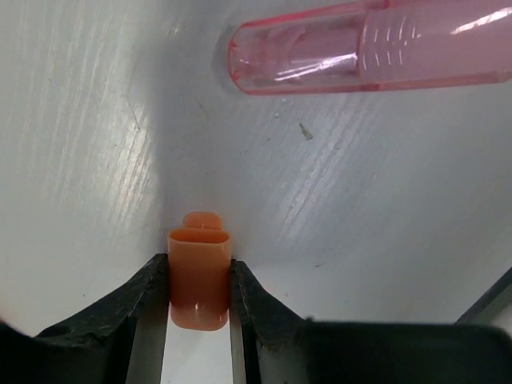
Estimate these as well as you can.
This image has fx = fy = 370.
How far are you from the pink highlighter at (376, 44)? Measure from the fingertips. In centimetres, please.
9.8
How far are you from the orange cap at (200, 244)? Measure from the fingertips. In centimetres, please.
2.2
